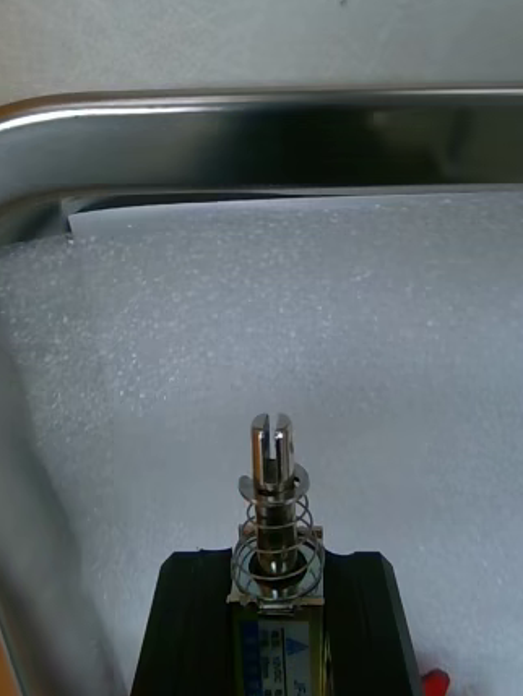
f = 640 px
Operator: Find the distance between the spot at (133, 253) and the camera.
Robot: Maybe 10.9cm.
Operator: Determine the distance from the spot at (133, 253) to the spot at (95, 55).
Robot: I get 3.3cm.
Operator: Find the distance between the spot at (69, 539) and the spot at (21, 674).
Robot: It comes to 2.5cm.
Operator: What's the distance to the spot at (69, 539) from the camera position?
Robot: 13.9cm from the camera.
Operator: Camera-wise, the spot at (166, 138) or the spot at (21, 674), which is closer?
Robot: The closer one is the spot at (166, 138).
